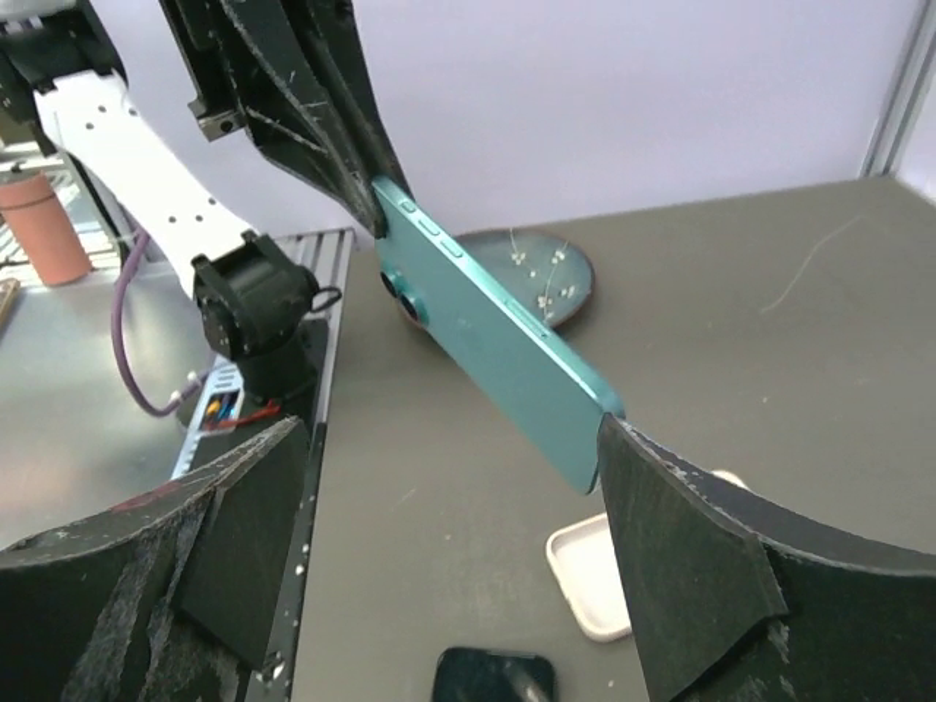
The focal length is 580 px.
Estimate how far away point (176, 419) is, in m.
0.542
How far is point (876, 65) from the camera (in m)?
0.696
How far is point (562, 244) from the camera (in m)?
0.654
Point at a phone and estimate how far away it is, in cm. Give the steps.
Location: (470, 673)
Edge pixels: (436, 674), (555, 674)
Size in the image = 555 - 436 = 119 px
True size ≈ 7.0 cm
Depth = focal length * true size / size in the image = 580 * 7.0 / 119 = 34.1 cm
